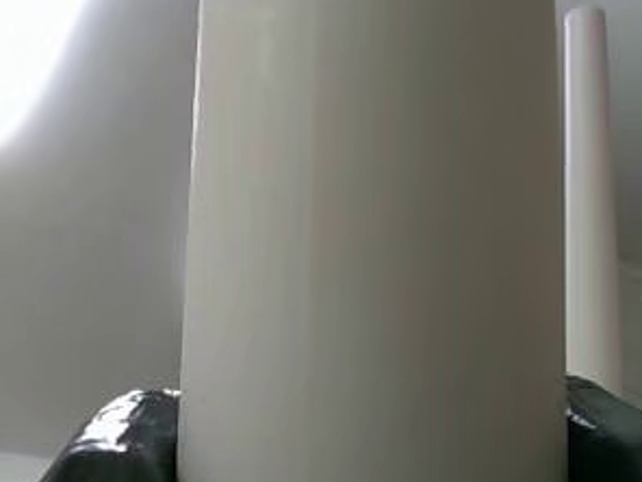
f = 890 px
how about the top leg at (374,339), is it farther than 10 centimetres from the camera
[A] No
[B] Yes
A
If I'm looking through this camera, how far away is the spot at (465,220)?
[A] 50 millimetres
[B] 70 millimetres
B
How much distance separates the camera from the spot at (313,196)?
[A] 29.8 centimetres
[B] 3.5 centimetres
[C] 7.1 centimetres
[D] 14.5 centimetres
C
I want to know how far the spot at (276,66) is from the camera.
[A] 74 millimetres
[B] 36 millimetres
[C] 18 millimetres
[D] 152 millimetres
A
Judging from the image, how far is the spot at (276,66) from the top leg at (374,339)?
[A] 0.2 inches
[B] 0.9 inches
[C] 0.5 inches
B
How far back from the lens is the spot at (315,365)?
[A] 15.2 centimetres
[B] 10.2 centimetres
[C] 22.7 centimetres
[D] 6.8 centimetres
D
